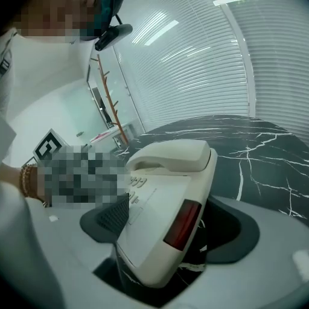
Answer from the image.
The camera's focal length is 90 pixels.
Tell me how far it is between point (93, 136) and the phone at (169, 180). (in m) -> 3.781 m.
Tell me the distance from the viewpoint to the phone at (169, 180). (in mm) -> 97 mm.
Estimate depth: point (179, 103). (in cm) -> 64.6 cm.
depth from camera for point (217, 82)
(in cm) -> 37.0 cm.
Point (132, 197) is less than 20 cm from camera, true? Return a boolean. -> True
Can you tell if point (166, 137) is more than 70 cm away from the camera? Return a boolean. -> False
